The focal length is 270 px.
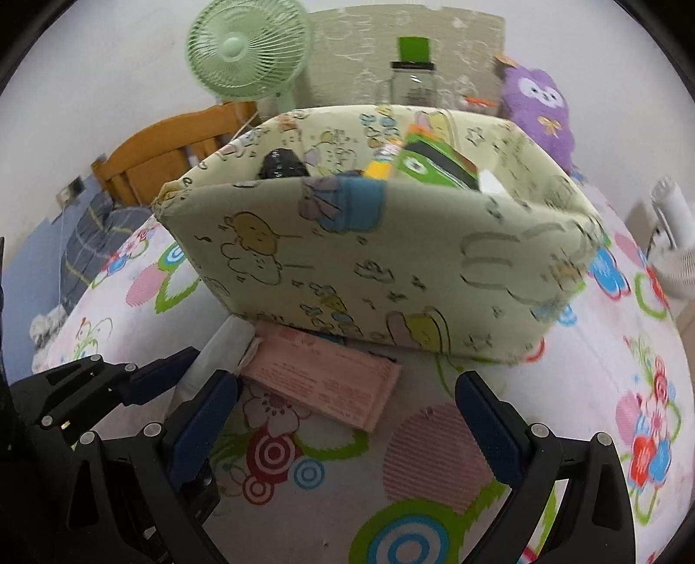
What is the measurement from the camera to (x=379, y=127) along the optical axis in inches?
7.06

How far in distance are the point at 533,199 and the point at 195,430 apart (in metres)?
0.181

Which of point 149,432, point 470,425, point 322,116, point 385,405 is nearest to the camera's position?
point 149,432

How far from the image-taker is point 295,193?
0.265 feet

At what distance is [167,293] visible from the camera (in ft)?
0.667

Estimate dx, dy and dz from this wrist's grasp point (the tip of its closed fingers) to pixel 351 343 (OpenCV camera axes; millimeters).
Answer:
(2, -10, 22)

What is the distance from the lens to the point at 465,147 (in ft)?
0.552

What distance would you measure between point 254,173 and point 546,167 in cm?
18.0

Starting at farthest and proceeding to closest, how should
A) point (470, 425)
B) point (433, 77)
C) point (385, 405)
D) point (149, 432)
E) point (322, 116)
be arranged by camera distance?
point (433, 77) > point (322, 116) > point (385, 405) > point (470, 425) > point (149, 432)

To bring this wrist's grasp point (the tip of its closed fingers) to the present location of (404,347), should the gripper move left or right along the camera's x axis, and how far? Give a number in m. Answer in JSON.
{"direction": "right", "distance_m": 0.032}

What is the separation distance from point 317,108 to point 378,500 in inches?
10.54

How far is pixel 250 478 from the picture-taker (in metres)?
0.107

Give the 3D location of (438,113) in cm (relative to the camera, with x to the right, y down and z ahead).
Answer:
(7.0, -13.9, 15.8)

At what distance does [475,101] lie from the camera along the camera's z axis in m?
0.319

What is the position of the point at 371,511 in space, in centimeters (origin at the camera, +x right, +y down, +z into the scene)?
(1.2, 9.8, 9.3)

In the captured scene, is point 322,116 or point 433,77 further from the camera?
point 433,77

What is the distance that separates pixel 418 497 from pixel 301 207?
131mm

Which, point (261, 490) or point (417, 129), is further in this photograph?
point (417, 129)

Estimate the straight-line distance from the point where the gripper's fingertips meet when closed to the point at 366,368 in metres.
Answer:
0.011

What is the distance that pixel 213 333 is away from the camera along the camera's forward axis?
169mm

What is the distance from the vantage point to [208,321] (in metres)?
0.176

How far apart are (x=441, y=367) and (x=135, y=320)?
24.8cm

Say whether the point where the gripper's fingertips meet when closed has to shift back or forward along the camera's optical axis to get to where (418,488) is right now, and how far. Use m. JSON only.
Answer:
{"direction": "back", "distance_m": 0.032}

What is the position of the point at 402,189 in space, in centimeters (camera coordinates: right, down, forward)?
(1.6, -3.1, 7.2)

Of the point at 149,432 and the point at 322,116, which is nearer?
the point at 149,432

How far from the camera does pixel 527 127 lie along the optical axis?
11.37 inches

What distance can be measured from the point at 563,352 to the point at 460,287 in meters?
0.107
